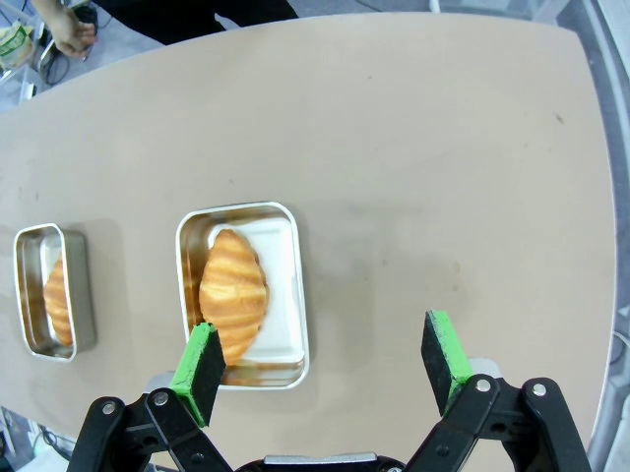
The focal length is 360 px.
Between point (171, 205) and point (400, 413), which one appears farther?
point (171, 205)

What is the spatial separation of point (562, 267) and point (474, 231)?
0.401ft

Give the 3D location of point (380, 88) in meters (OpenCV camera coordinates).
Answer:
(0.073, -0.176, 0.373)

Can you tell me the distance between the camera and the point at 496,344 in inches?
14.01

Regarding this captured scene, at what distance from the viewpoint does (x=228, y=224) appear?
390mm

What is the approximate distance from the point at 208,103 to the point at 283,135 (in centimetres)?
10.8

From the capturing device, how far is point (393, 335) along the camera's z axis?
37.2 cm

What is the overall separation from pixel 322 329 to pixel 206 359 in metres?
0.28

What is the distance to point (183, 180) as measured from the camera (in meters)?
0.40

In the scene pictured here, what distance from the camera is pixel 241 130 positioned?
0.39m

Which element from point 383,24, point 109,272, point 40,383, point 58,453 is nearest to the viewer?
point 383,24

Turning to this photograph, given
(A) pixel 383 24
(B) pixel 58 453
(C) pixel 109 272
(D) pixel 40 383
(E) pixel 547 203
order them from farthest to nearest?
(B) pixel 58 453, (D) pixel 40 383, (C) pixel 109 272, (A) pixel 383 24, (E) pixel 547 203

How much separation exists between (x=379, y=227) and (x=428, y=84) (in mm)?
176

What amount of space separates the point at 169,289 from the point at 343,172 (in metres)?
0.25

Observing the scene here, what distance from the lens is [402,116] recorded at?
14.57 inches

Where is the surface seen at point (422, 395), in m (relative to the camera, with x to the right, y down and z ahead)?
(0.121, 0.172, 0.368)

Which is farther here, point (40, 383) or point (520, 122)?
point (40, 383)

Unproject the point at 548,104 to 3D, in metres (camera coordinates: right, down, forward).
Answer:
(0.282, -0.168, 0.345)

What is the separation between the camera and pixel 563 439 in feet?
0.20

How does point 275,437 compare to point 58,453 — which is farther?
point 58,453

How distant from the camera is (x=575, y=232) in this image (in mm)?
342

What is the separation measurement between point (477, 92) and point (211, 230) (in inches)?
13.54

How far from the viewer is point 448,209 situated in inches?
14.33
